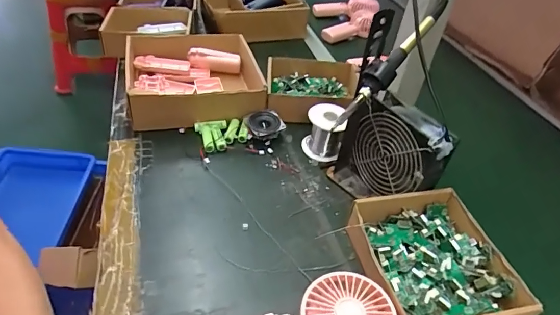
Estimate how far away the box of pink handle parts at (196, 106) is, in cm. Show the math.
Edges: (125, 83), (266, 83)
Real size ≈ 24.9 cm
Size in pixels = 266 − 125 = 141 px
Focal length ≈ 400 px
Depth = focal length × real size ÷ size in pixels = 400 × 24.9 ÷ 141 = 70.6 cm
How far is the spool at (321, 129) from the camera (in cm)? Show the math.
Edges: (330, 103), (318, 161)
Real size ≈ 9.0 cm
Size in pixels = √((330 − 318)² + (161 − 103)²) = 59 px
Depth = focal length × real size ÷ size in pixels = 400 × 9.0 ÷ 59 = 61.0 cm
